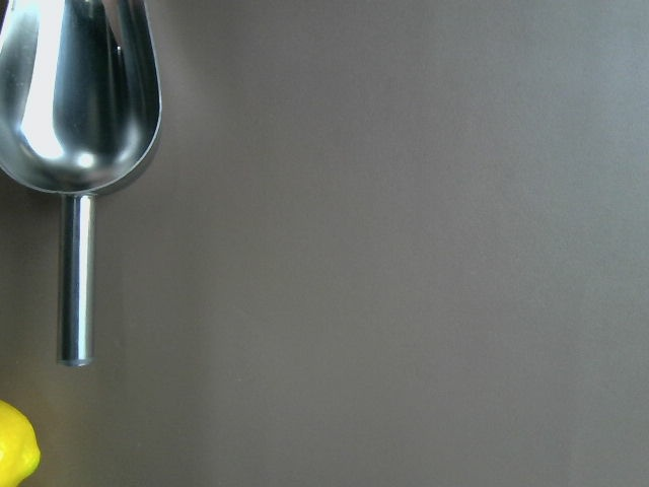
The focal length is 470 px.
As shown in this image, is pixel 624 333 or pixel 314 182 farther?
pixel 624 333

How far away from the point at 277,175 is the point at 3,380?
228 mm

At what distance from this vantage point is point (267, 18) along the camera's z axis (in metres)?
0.301

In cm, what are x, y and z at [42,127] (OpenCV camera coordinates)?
(-16.6, -6.7, 27.4)

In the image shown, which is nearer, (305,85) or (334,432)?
(305,85)

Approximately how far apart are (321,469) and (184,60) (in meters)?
0.293

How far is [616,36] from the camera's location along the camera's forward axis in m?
0.317

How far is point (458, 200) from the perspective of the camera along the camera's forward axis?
32.1cm

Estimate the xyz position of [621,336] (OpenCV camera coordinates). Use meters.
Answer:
(0.213, 0.068, 0.338)

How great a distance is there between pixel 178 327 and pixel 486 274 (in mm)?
214

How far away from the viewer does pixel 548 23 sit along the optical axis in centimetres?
31.4

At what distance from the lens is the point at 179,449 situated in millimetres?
324

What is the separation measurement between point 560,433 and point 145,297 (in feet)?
1.018

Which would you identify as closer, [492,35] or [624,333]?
[492,35]

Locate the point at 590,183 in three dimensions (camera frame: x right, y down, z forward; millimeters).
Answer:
(184, -41, 326)

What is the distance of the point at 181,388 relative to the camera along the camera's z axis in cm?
32.0

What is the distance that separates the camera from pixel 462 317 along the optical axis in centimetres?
32.9

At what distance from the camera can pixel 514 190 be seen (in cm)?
32.3

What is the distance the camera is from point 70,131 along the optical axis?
0.280m

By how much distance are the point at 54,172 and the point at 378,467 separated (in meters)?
0.286

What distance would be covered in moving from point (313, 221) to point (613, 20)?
244 mm
